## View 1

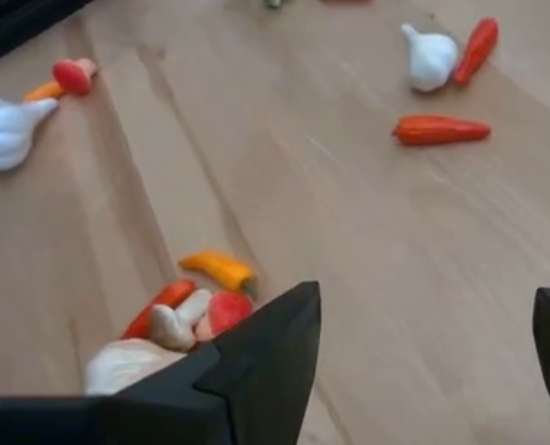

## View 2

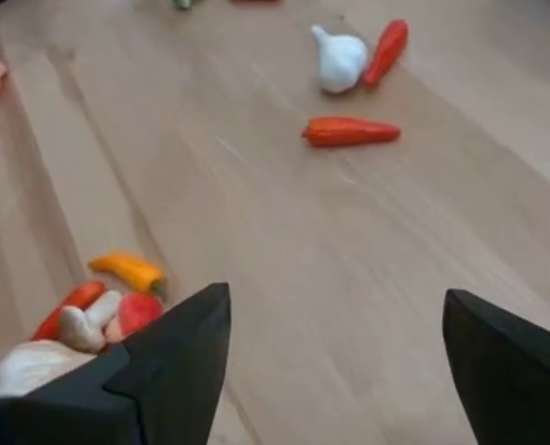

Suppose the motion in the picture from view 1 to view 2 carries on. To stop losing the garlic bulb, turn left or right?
left

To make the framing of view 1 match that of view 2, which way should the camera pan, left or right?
right

